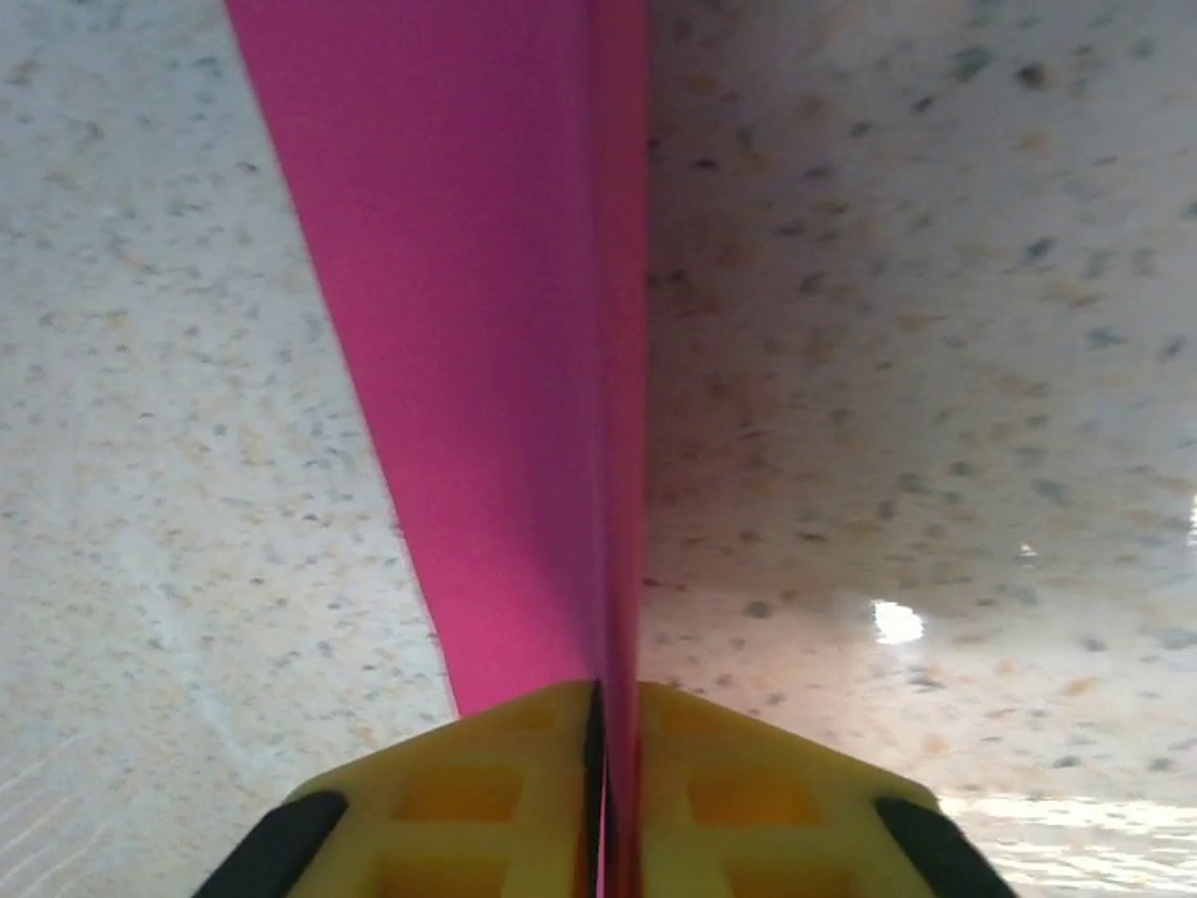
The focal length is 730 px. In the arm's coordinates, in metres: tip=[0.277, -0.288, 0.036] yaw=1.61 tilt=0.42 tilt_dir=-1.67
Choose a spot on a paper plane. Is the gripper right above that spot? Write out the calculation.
Paper plane: pixel (490, 337)
Spot straight below the gripper: (675, 605)
Error right in the image ≈ -0.030 m
Error up in the image ≈ 0.040 m
Image right, in the arm's axes = (cos(yaw), sin(yaw)) = (cos(1.61), sin(1.61)) = (-0.039, 0.999)
Image up, in the arm's axes = (-sin(yaw), cos(yaw)) = (-0.999, -0.039)
Move = error right * image right + error up * image up = -0.030 * (-0.039, 0.999) + 0.040 * (-0.999, -0.039) = (-0.039, -0.032) m
Goal = tip + move = (0.277, -0.288) + (-0.039, -0.032) = (0.238, -0.320) m
Distance to move = sqrt((-0.039)^2 + (-0.032)^2) = 0.050 m
Lined up (within 0.02 m)? 0.050 >= 0.02, so no
